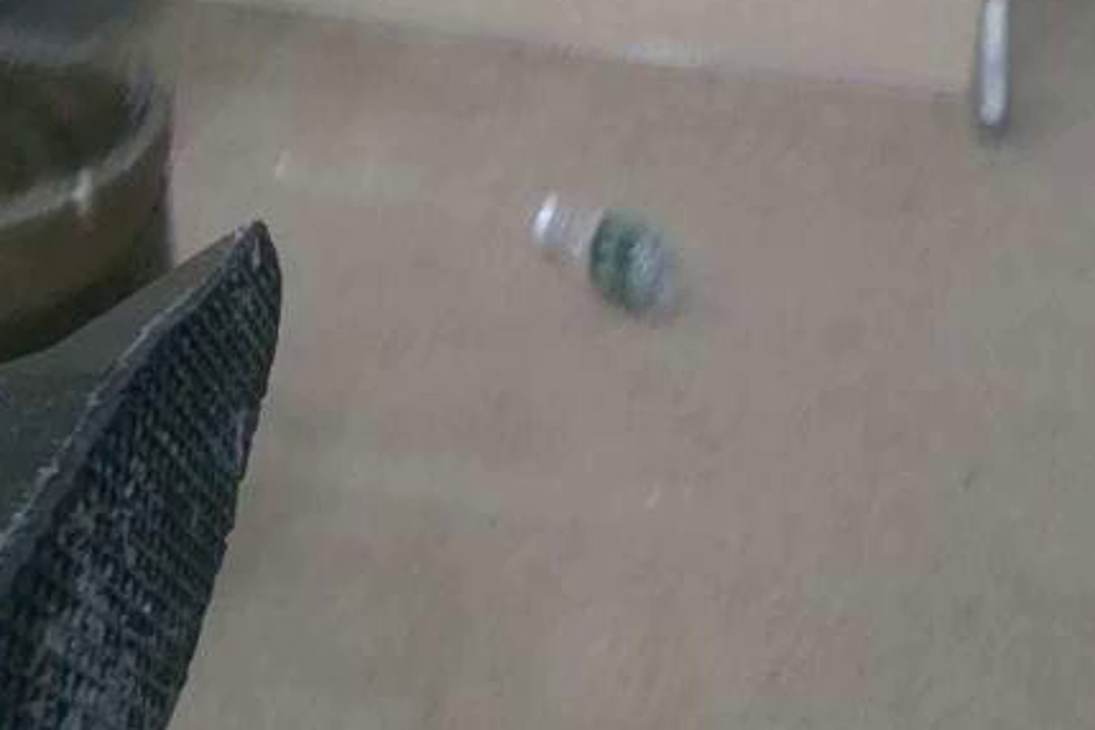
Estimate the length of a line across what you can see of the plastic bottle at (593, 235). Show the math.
Physical size ~ 15.4 cm
Opposite edges: (545, 197), (671, 298)
Apparent size = sqrt((671 - 545)**2 + (298 - 197)**2) = 161 px
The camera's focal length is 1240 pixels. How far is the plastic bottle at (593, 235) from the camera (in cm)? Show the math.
Distance from the camera = focal length * physical size / apparent size = 1240 * 15.4 / 161 = 118.6 cm
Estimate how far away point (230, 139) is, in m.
1.37
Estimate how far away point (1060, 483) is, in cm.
98.9
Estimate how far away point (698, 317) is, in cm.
115.3
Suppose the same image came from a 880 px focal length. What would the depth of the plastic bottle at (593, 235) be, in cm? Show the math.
Distance from the camera = focal length * physical size / apparent size = 880 * 15.4 / 161 = 84.2 cm
